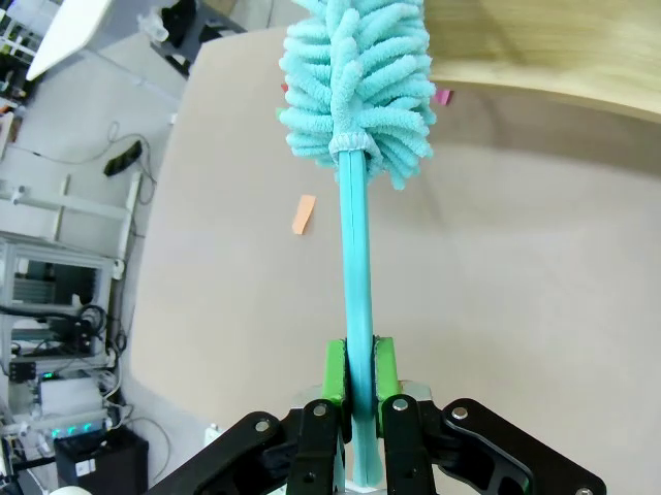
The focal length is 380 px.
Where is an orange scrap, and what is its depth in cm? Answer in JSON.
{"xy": [302, 213], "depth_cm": 45.2}
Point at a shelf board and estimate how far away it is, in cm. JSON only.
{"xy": [557, 51], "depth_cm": 20.8}
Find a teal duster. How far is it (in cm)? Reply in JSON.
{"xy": [356, 83], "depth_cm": 12.4}
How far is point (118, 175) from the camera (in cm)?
196.6
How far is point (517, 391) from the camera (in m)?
0.340
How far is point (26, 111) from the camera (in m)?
2.970
